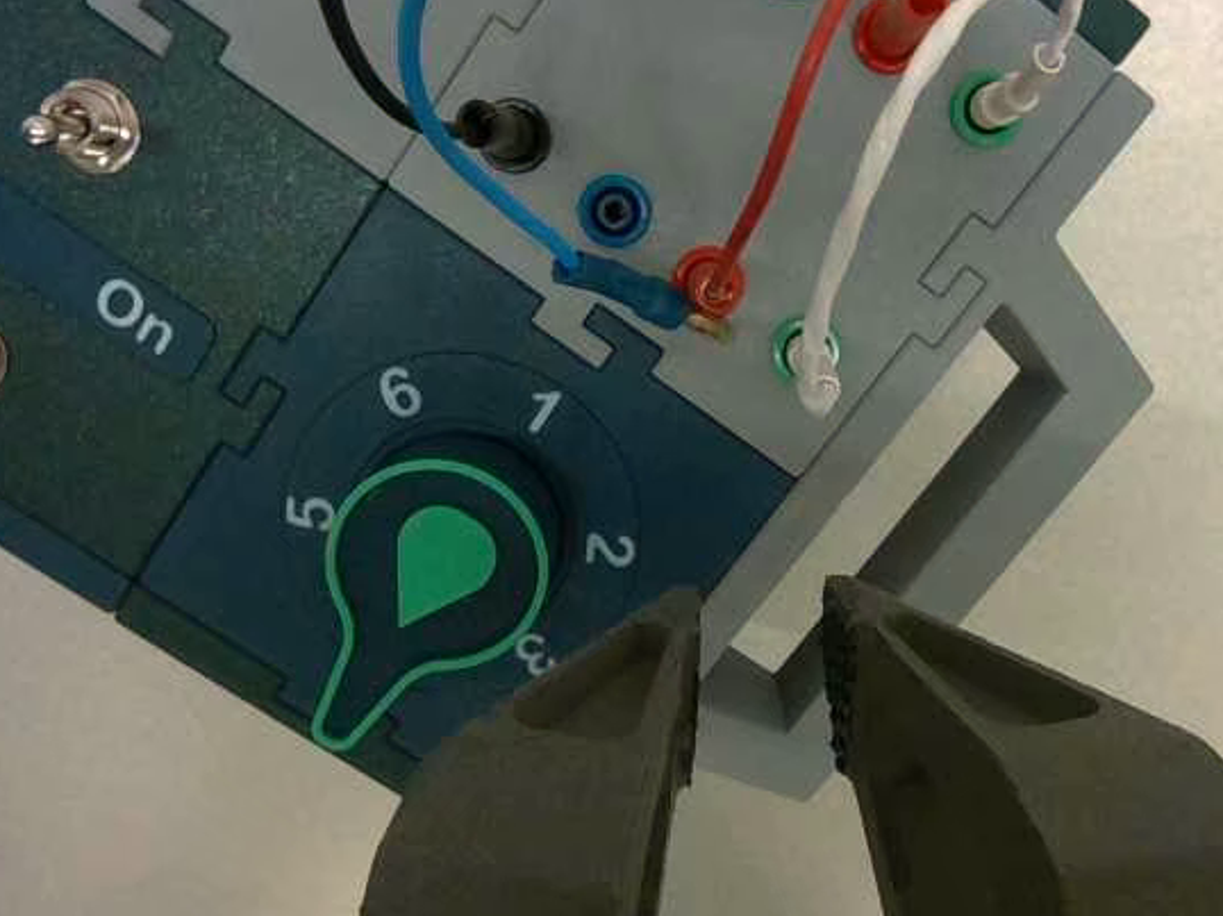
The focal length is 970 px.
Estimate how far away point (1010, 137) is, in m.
0.181
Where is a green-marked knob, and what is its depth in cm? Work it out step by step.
Location: (437, 564)
Edges: (347, 496), (452, 671)
Size in pixels = √((452 - 347)² + (671 - 496)²) = 204 px
Actual size ≈ 3.9 cm
Distance from the camera = focal length × actual size / size in pixels = 970 × 3.9 / 204 = 18.5 cm
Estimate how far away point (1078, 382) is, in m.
0.193
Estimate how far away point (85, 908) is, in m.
0.321
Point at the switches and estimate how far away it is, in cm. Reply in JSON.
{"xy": [94, 123], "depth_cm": 17.7}
